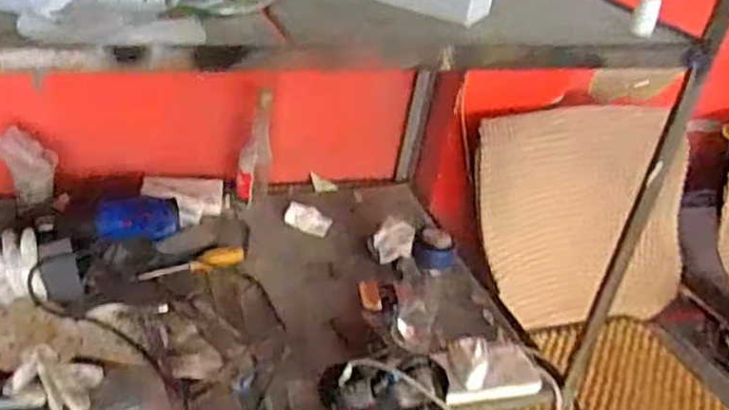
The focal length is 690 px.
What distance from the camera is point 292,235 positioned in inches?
53.75

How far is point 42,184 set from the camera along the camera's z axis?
117.9cm

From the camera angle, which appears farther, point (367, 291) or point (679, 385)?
point (679, 385)

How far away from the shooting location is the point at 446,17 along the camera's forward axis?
81.7 cm

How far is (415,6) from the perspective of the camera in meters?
0.83

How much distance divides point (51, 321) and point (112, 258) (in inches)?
6.91

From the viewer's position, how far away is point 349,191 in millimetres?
1506

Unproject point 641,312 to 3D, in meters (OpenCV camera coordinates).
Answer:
(0.625, 0.240, 1.737)

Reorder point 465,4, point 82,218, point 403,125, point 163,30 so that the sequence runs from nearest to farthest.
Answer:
1. point 163,30
2. point 465,4
3. point 82,218
4. point 403,125

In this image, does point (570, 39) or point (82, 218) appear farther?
point (82, 218)

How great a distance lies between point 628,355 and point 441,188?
49.8cm

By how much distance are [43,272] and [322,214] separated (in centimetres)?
54.3

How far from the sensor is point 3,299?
1029 millimetres

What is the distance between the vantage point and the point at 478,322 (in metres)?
1.28

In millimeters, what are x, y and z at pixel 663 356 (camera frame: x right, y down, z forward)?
(606, 305, 1575)

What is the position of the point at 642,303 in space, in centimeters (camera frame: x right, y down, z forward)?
(62.8, 22.0, 173.7)

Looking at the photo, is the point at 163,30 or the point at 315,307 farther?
the point at 315,307

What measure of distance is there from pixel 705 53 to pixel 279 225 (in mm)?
787

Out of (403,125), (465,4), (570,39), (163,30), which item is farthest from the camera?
(403,125)

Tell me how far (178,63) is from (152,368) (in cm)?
56.2

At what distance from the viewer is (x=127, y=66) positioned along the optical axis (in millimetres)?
594

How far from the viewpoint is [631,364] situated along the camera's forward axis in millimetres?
1503

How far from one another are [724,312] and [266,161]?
3.509 ft
